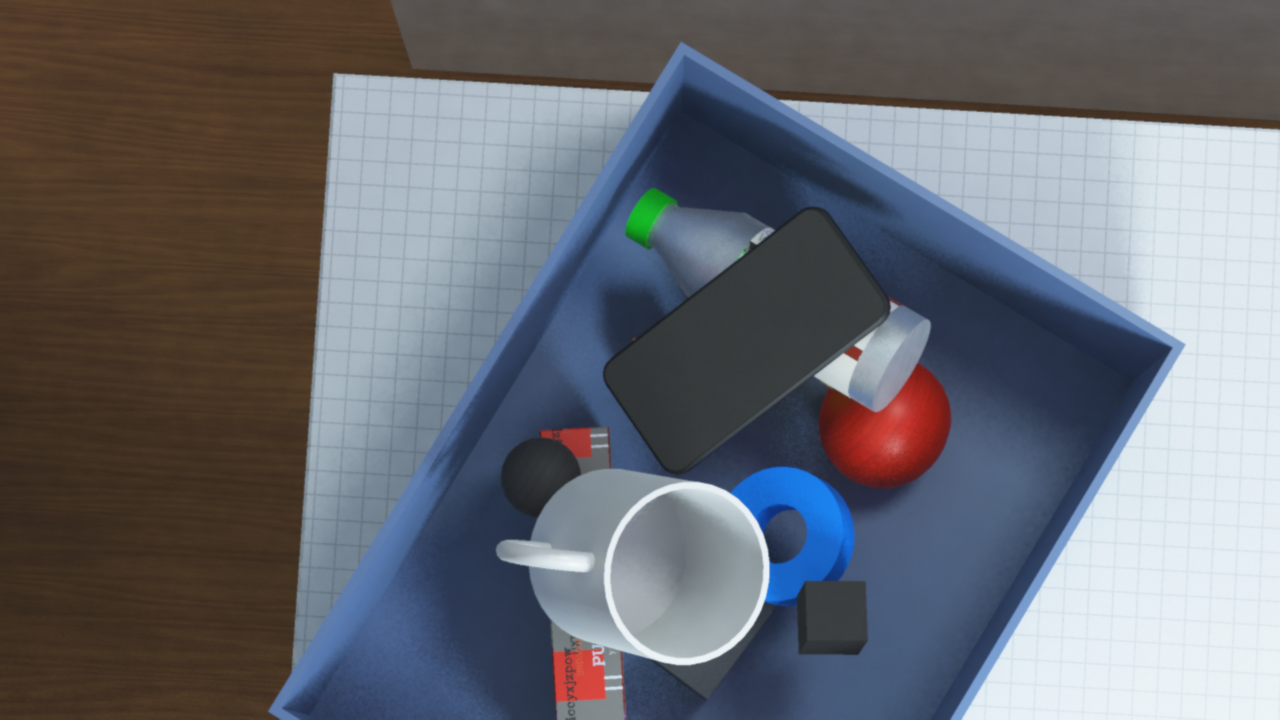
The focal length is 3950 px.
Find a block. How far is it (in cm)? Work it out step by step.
Pixel: (832, 617)
Opposite edges: (832, 581), (832, 654)
Span in pixels = 654 - 581 = 73 px
Actual span ≈ 3.8 cm
Distance from the camera = focal length × actual span / span in pixels = 3950 × 3.8 / 73 = 205.6 cm
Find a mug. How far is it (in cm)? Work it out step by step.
Pixel: (657, 566)
Opposite edges: (533, 531), (765, 594)
Span in pixels = √((765 - 533)² + (594 - 531)²) = 240 px
Actual span ≈ 12.6 cm
Distance from the camera = focal length × actual span / span in pixels = 3950 × 12.6 / 240 = 207.4 cm
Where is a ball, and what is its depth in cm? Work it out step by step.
Pixel: (537, 473)
Opposite edges: (508, 499), (564, 445)
Span in pixels = √((564 - 508)² + (499 - 445)²) = 78 px
Actual span ≈ 4.0 cm
Distance from the camera = focal length × actual span / span in pixels = 3950 × 4.0 / 78 = 202.6 cm
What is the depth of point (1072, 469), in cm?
216.8
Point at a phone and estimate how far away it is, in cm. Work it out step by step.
Pixel: (746, 340)
Opposite edges: (634, 425), (857, 254)
Span in pixels = √((857 - 634)² + (425 - 254)²) = 281 px
Actual span ≈ 14.9 cm
Distance from the camera = focal length × actual span / span in pixels = 3950 × 14.9 / 281 = 209.4 cm
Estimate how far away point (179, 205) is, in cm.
295.2
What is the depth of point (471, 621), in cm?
215.9
